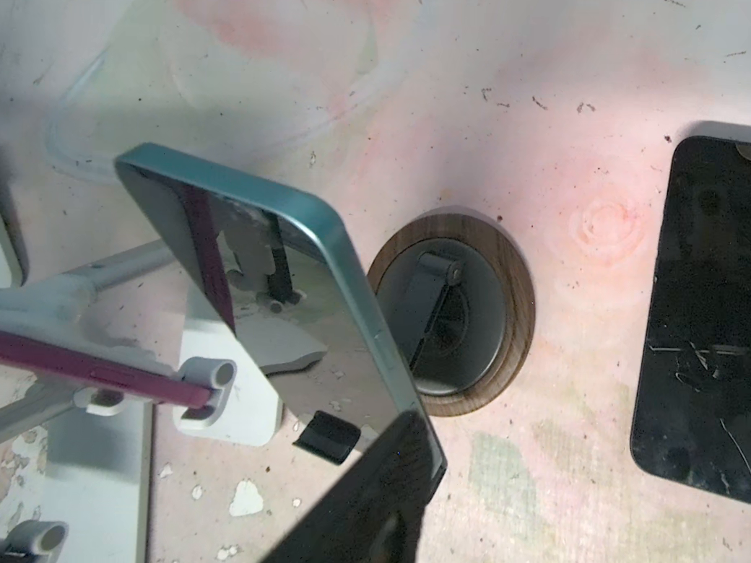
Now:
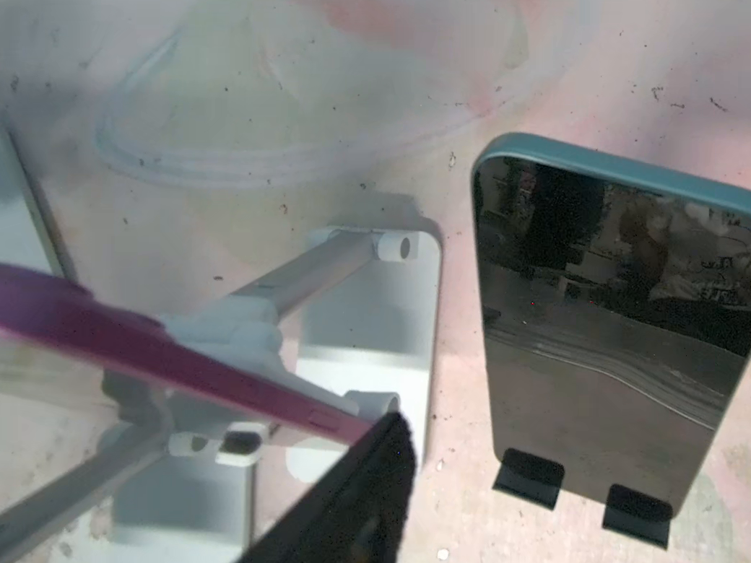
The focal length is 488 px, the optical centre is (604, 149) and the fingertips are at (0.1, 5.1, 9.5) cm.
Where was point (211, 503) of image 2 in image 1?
[117, 449]
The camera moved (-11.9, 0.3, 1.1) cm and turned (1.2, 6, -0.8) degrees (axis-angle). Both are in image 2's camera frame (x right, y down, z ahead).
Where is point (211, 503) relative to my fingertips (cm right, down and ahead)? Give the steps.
Match in image 1: (117, 449)
Lens distortion: small
Without the rotation = (117, 449) rotated by (-1.2, -6, 0.8) degrees = (-11, 494)
Shift in x = -11 - 211 = -222 px
Pixels from centre = -11 - 604 = -615 px
Depth = (focal length * move right - pixels from centre * move ahead) / shift = (488 * (-11.9) - (-615) * 1.1) / (-222) = (-5807.2 - (-676.5)) / (-222) = -5130.7 / (-222) = 23.1 cm
Right of the camera ~ -18.7 cm
Down from the camera ~ 15.6 cm
Offset = (right, down, depth) - fingertips = (-18.7, 15.6, 23.1) - (0.1, 5.1, 9.5) = (-18.8, 10.5, 13.6) cm
If I closed now, would that point be between the fingertips? no
